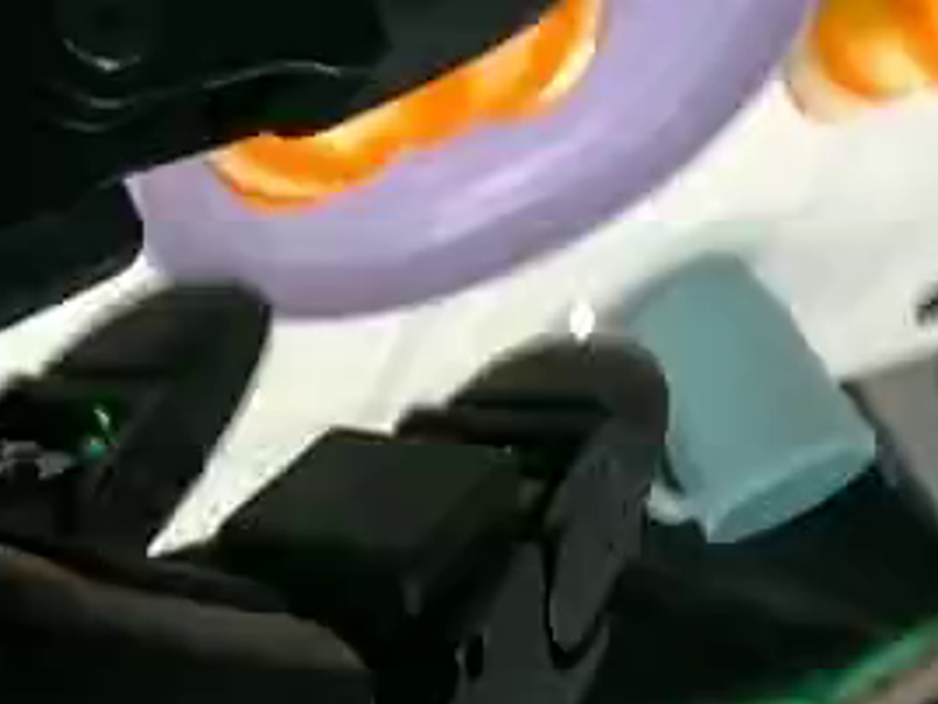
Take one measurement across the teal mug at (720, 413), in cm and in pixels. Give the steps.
Real span ≈ 11.8 cm
Edge pixels: (637, 296), (794, 516)
Span in the image = √((794 − 637)² + (516 − 296)²) = 270 px
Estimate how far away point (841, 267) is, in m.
0.628
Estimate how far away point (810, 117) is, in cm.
45.7
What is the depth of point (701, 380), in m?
0.544
